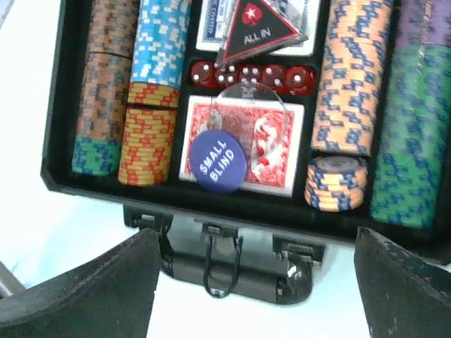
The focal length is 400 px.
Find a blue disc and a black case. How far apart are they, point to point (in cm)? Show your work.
Blue disc: at (217, 157), depth ~ 28.8 cm
Black case: at (304, 227), depth ~ 26.0 cm
Offset in the image plane ~ 7.6 cm
Depth offset = 28.8 - 26.0 = 2.8 cm
Distance = sqrt(offset in the image plane**2 + depth offset**2) = sqrt(7.6**2 + 2.8**2) = 8.1 cm
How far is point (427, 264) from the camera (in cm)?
10.5
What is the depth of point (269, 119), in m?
0.286
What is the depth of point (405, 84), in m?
0.244
